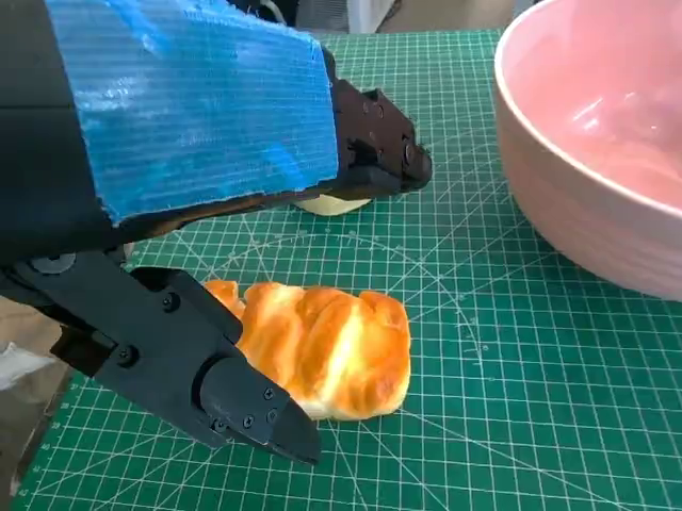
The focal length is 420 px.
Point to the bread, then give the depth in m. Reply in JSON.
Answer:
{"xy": [329, 350], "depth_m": 0.160}

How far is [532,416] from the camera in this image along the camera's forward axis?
0.620 feet

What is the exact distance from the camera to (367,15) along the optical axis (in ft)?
4.562

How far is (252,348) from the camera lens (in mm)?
167

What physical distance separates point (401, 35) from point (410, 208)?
0.767 feet

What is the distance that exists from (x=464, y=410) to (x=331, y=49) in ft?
1.164

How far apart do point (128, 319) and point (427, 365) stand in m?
0.163

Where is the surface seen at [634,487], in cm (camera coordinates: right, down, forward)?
(12.0, 9.3, 16.9)

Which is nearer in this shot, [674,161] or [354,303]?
[354,303]

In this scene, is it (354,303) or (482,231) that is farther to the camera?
(482,231)

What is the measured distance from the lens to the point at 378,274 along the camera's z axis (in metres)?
0.244

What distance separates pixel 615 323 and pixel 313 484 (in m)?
0.168

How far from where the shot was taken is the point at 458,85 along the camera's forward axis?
35.1 cm

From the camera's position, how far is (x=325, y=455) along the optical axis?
0.613 feet

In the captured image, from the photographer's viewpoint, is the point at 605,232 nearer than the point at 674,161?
Yes

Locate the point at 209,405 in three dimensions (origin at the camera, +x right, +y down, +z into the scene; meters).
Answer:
(-0.027, 0.030, 0.085)

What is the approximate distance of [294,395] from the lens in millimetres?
161

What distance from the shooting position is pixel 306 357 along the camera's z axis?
162mm
